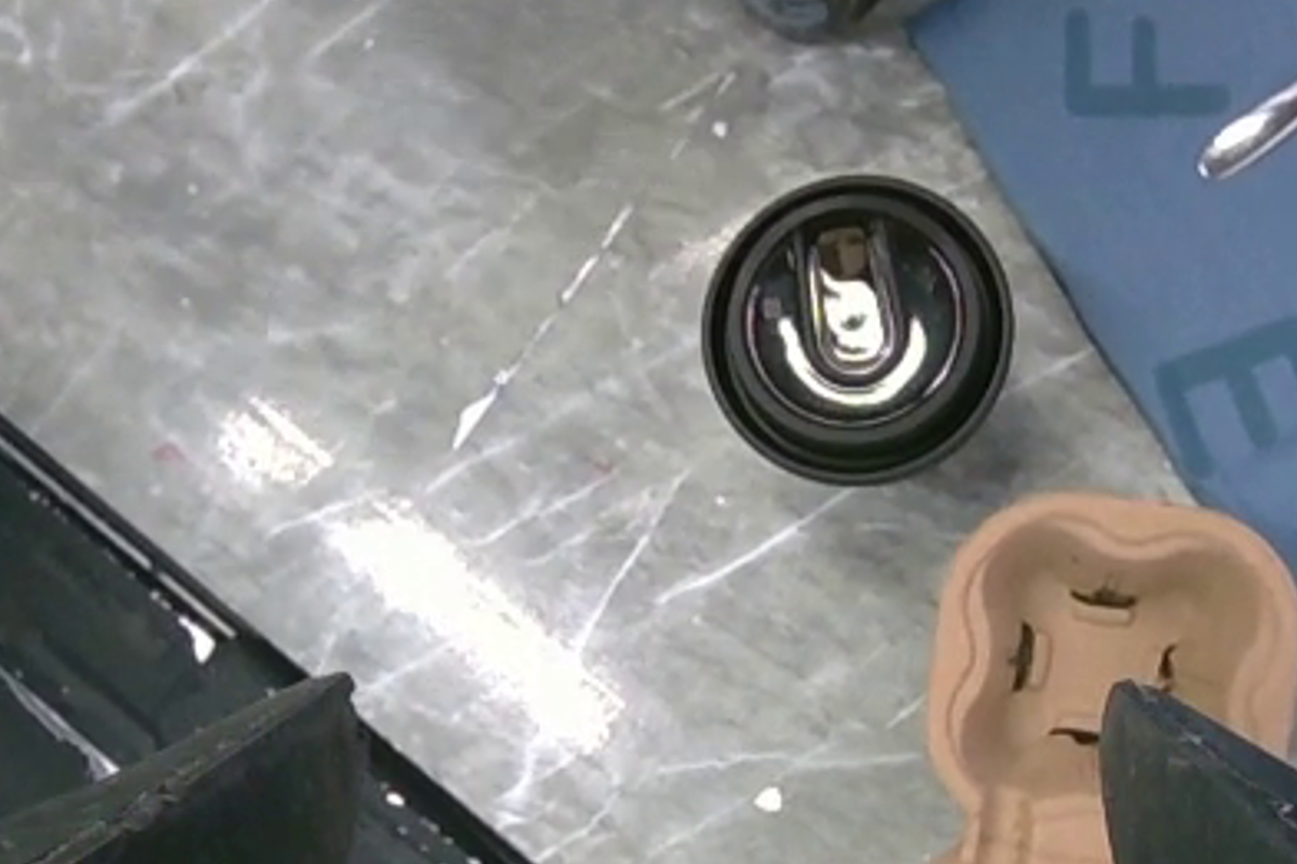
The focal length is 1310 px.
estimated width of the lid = 9 cm
